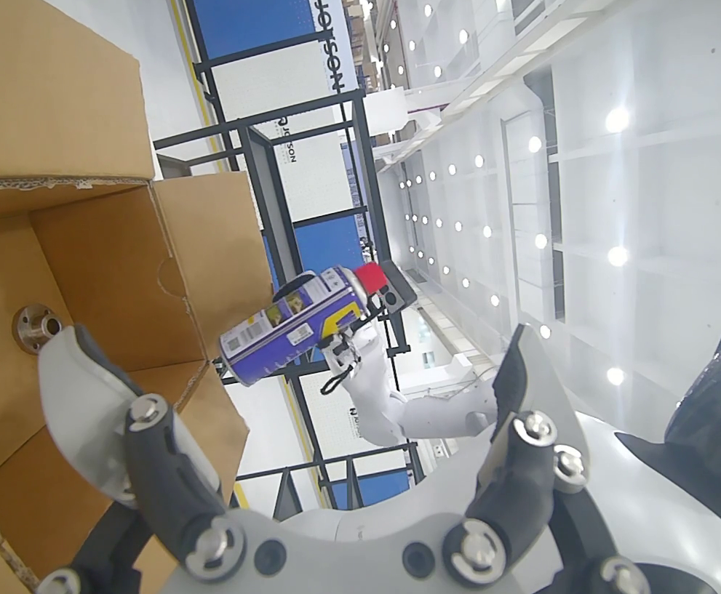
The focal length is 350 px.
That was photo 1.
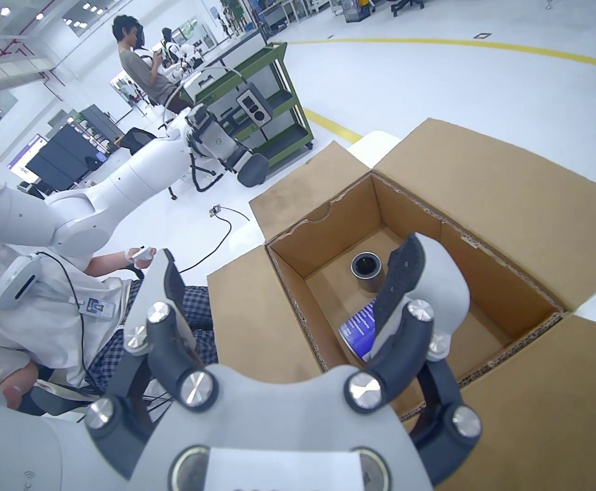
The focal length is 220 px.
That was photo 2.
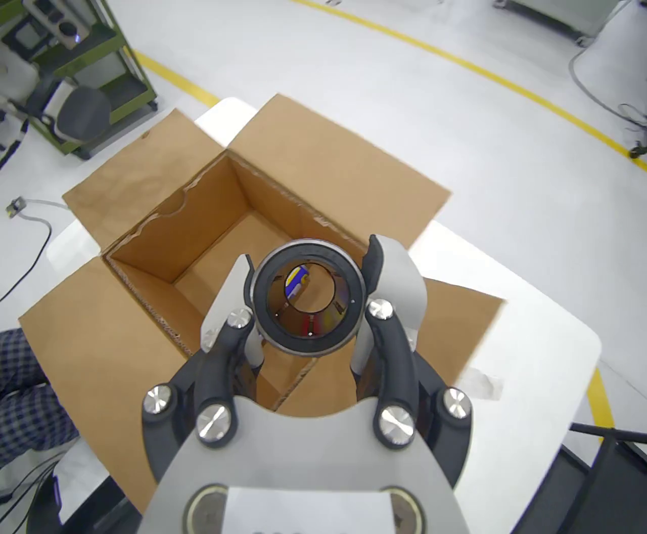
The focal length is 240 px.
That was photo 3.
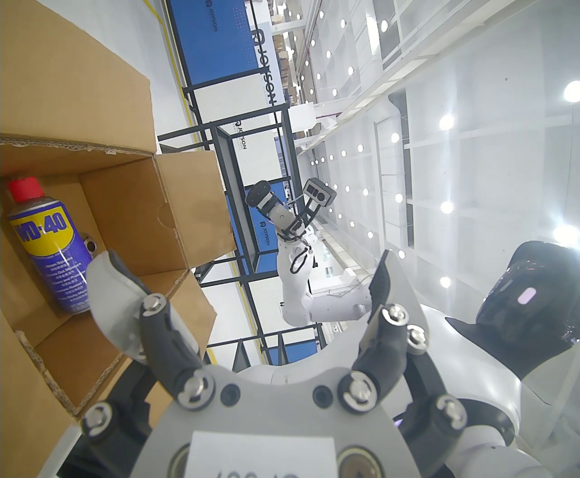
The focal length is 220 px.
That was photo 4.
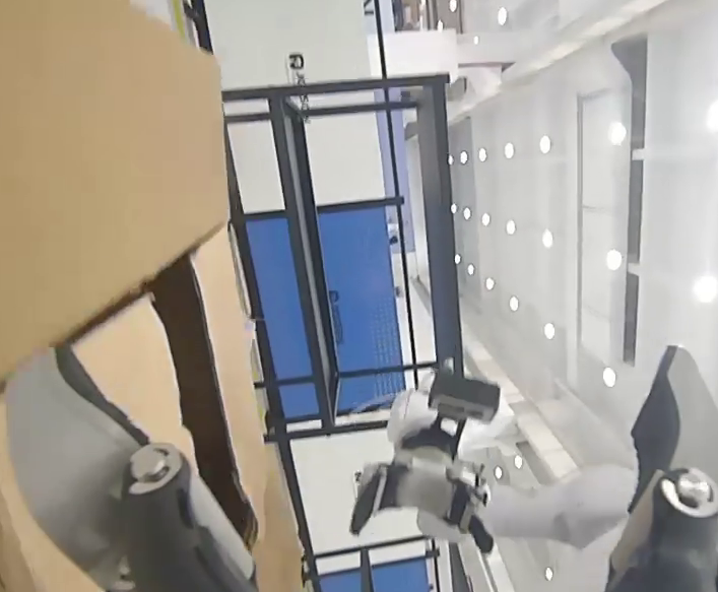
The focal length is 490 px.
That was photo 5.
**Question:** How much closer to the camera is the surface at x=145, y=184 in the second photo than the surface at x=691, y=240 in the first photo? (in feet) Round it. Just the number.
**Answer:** 12

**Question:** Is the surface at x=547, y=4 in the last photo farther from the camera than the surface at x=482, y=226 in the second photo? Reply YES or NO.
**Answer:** YES

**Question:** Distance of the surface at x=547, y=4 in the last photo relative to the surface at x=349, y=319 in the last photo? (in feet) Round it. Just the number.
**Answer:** 17

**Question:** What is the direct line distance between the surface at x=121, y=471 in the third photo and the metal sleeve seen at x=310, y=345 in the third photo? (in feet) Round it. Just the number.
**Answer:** 1

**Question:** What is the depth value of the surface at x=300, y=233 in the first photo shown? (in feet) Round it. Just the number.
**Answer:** 10

